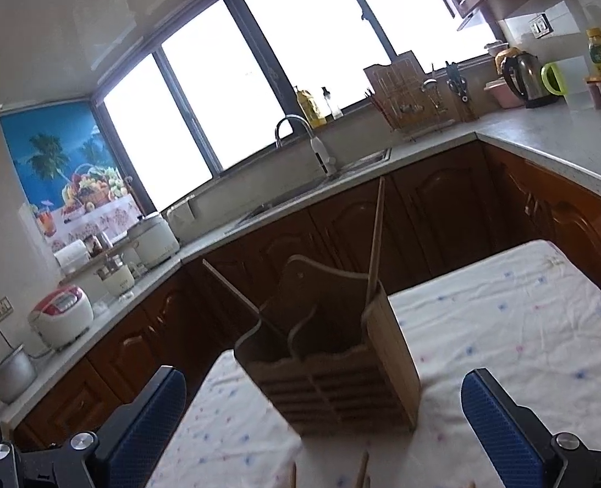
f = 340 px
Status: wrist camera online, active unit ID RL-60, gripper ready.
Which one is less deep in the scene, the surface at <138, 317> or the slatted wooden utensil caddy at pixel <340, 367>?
the slatted wooden utensil caddy at pixel <340, 367>
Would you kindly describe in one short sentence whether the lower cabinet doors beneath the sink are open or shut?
The cabinet doors beneath the sink are shut.
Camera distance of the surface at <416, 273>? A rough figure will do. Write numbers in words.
one hundred thirty-three centimetres
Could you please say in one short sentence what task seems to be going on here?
A robot gripper seems to be placing thin sticks into a divided holder on the table, or taking them out.
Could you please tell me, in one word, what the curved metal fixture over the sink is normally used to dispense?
Water
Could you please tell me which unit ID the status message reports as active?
The active unit ID is RL-60.
